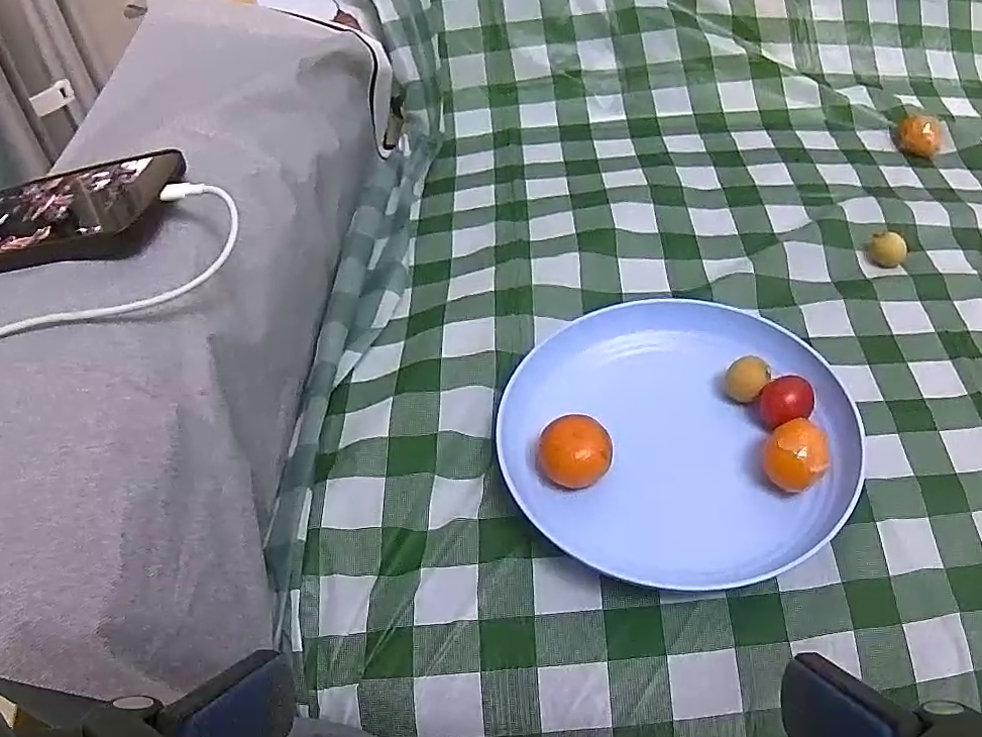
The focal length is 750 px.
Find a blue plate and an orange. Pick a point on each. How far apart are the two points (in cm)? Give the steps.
Blue plate: pixel (643, 556), depth ≈ 37.1 cm
Orange: pixel (575, 451), depth ≈ 38.0 cm
Gap across the image ≈ 6.2 cm
Depth gap = 38.0 - 37.1 = 0.9 cm
Straight-line distance = √(gap across the image² + depth gap²) = √(6.2² + 0.9²) = 6.3 cm
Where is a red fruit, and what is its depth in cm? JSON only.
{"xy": [785, 399], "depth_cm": 39.8}
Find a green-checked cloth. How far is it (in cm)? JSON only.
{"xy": [665, 56], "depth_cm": 60.7}
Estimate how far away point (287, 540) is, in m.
0.374
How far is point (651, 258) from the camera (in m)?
0.508
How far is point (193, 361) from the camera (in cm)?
31.6
